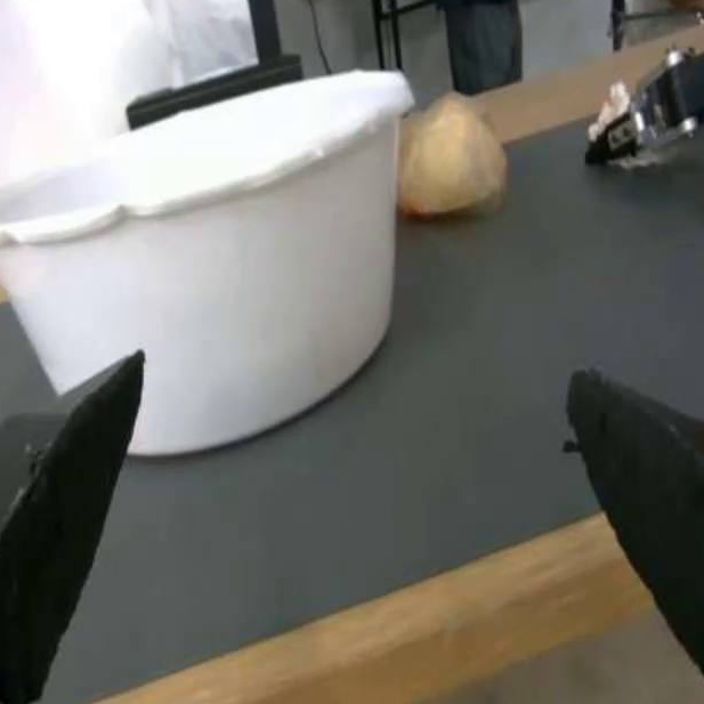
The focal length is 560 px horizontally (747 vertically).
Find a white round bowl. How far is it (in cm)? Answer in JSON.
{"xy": [221, 273], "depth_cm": 20.5}
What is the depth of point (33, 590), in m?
0.086
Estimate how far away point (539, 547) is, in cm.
17.3
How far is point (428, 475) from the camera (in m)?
0.207
